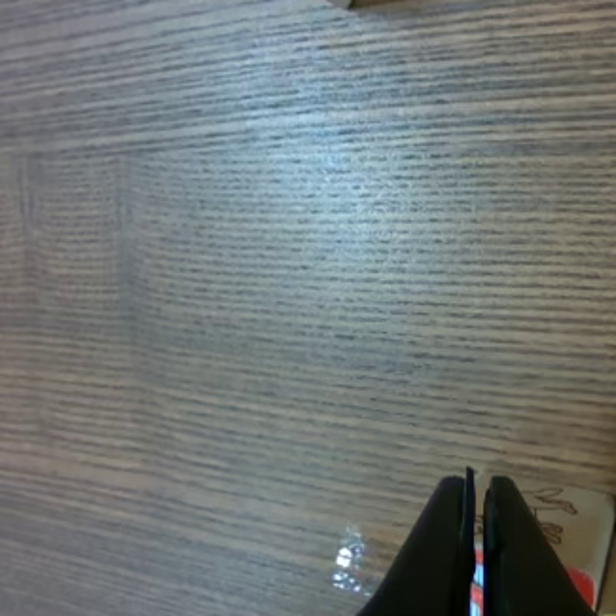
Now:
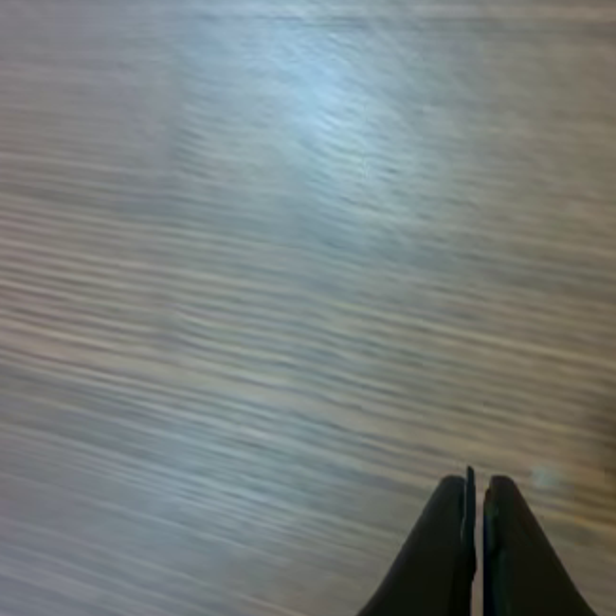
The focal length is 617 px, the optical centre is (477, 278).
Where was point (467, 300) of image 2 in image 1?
[265, 378]
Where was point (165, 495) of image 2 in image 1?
[57, 578]
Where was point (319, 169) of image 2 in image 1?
[138, 274]
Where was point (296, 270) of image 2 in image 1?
[132, 364]
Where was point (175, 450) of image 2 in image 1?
[60, 535]
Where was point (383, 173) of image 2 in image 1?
[186, 272]
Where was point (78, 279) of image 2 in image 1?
out of view
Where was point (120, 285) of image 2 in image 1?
[2, 390]
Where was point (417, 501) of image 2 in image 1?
[253, 567]
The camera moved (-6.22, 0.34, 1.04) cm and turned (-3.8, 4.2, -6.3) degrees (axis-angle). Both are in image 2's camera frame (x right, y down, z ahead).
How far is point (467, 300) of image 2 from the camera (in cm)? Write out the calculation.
Same point in image 1: (265, 378)
Lens distortion: small
Corrected for the turn = (265, 378) rotated by (3.8, -4.2, 6.3) degrees = (207, 312)
Parallax in x = 207 − 467 = -260 px
Pixels from centre = 207 − 477 = -270 px
Depth = (focal length × move right − pixels from centre × move ahead) / parallax = (617 × (-6.22) − (-270) × 1.04) / (-260) = (-3837.74 − (-280.8)) / (-260) = -3556.94 / (-260) = 13.7 cm
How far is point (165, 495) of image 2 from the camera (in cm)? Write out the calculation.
Same point in image 1: (57, 578)
Lens distortion: too large to triangulate
Depth ≈ 16.7 cm
